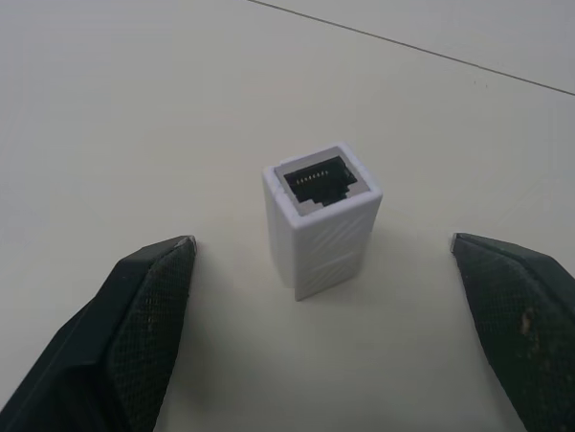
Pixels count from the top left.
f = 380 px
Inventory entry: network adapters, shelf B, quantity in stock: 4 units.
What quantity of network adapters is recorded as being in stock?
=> 4 units
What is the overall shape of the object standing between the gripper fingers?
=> It is a rectangular block.
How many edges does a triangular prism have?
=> Nine edges
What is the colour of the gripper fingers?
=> Black or very dark grey
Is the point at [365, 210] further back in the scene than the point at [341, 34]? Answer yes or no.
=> No.
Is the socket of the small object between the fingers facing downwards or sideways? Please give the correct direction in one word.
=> Upwards
